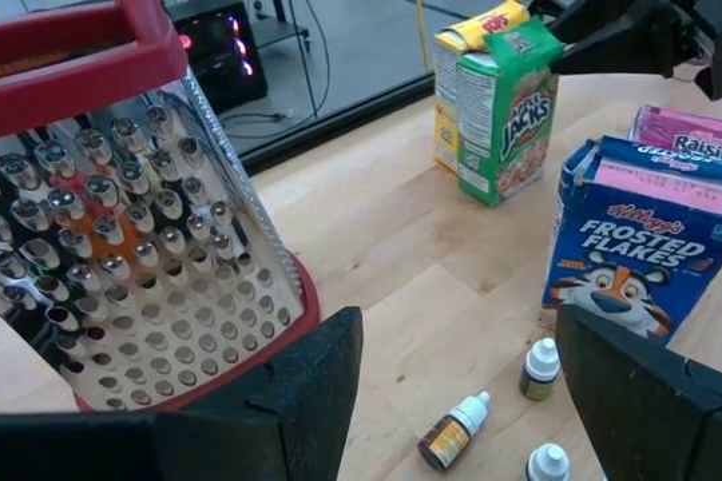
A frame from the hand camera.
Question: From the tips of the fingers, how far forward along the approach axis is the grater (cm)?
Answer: 9.2

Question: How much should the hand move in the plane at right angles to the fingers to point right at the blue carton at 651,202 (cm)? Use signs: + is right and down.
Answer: [+9.2, -0.9]

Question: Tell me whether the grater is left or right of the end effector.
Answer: left

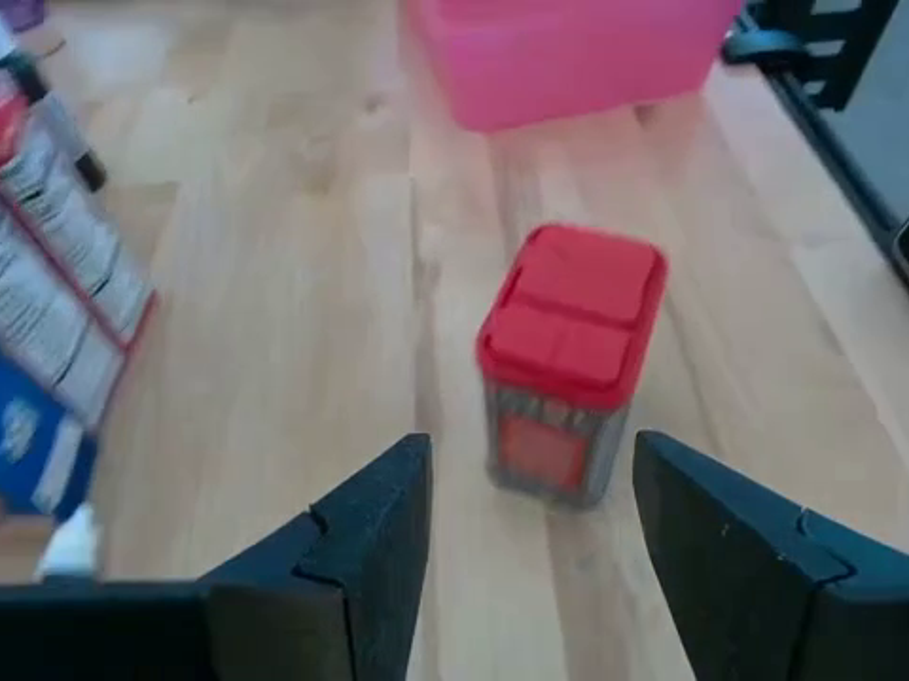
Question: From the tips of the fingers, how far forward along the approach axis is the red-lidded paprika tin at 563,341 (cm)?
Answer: 6.4

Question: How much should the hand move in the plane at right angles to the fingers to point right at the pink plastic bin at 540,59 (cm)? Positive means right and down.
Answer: [+2.6, -9.0]

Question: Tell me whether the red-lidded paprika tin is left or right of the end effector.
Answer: right

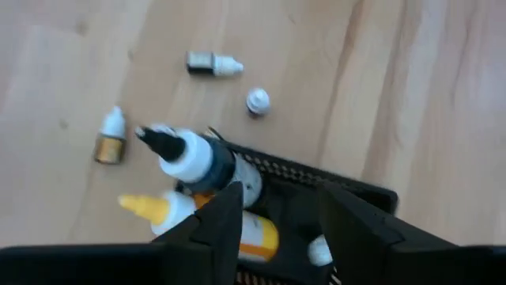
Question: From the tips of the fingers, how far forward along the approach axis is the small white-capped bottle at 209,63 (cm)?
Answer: 12.7

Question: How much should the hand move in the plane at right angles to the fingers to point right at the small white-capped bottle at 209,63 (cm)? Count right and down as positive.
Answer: [-4.8, -4.6]

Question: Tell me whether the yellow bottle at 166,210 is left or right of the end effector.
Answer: left

